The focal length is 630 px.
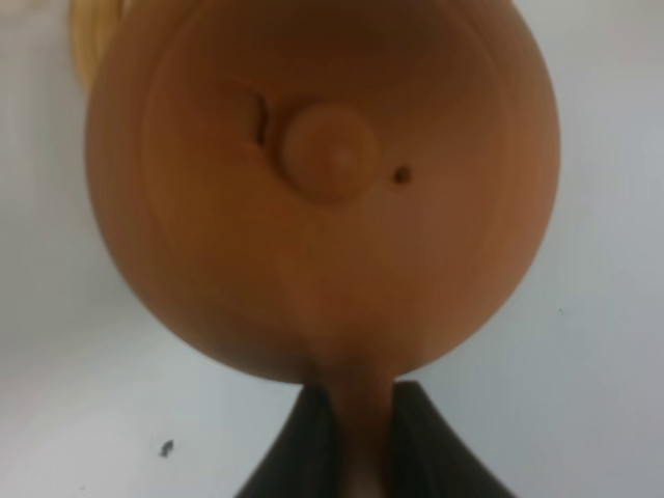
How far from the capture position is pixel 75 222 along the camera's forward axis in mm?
200

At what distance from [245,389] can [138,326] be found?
0.316 feet

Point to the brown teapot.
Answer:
[323,239]

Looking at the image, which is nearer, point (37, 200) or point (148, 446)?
point (37, 200)

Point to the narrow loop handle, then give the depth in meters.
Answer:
(360,461), 0.103 meters

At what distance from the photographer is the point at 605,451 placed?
0.420m

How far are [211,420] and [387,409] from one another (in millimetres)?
213

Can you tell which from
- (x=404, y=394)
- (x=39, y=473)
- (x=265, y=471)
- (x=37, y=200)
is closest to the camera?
(x=265, y=471)

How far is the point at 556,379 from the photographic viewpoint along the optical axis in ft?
1.364

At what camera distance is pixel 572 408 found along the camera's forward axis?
1.372 feet

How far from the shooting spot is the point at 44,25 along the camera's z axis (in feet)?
0.562

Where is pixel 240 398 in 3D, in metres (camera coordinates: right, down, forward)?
(-0.047, 0.074, 0.318)

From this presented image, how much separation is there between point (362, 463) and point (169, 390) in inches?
7.13

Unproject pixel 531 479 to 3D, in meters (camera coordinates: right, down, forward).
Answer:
(0.139, 0.161, 0.449)

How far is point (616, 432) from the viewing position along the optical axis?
41.1cm

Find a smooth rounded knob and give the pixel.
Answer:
(327, 155)

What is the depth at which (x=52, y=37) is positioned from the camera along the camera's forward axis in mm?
174

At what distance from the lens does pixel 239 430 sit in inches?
12.84

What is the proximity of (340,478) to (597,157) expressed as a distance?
30.1 centimetres

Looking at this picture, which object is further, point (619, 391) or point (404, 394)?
point (619, 391)
